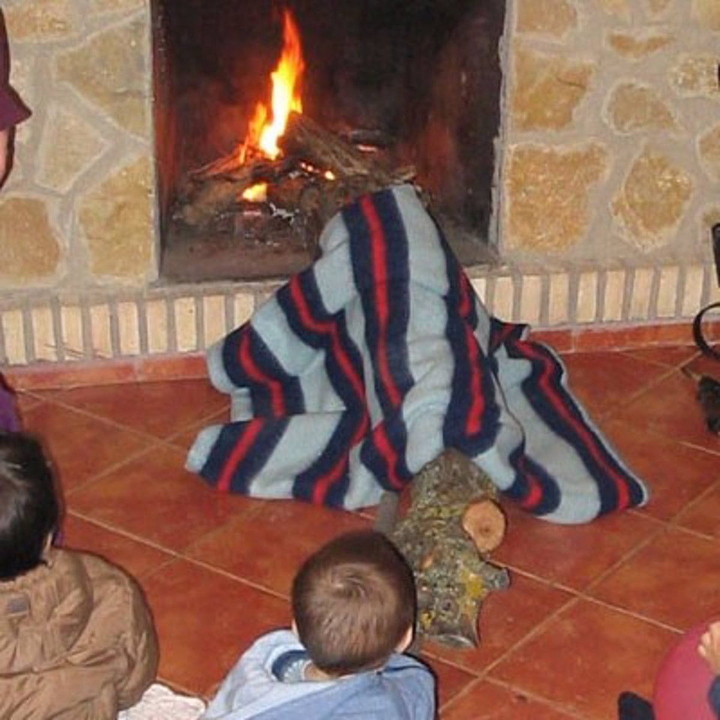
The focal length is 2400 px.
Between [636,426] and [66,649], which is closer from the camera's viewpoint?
[66,649]

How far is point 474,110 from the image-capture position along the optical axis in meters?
4.56

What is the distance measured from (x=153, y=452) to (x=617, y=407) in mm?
857

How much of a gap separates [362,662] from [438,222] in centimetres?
236

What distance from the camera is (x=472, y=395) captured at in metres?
3.77

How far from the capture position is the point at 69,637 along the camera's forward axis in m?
2.73

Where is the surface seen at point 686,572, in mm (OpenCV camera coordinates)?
(487, 317, 3589)

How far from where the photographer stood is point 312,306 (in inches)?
163

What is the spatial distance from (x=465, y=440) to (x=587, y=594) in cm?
34

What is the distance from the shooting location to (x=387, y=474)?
3796mm

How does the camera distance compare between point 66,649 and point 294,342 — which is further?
point 294,342

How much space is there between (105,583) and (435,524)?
77cm

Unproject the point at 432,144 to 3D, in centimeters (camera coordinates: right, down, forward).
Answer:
(15, -44, 487)

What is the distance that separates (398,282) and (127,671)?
1241mm

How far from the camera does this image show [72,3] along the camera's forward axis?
4076mm

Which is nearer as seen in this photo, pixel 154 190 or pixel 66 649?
pixel 66 649

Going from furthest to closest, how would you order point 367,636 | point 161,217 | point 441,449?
point 161,217, point 441,449, point 367,636

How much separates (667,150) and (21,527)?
2.28 meters

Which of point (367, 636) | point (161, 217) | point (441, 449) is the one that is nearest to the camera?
point (367, 636)

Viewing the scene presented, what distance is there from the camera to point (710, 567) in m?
3.61

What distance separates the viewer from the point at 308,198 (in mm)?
4654

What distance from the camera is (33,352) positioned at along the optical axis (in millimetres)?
4418

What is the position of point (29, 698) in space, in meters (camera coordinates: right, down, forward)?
(-0.38, 0.39, 2.74)
